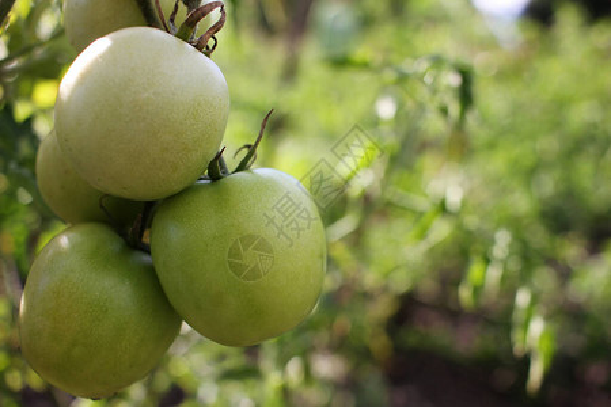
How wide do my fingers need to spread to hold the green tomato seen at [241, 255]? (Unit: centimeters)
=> 6.4 cm
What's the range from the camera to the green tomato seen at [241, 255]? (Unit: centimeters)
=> 28.6 cm
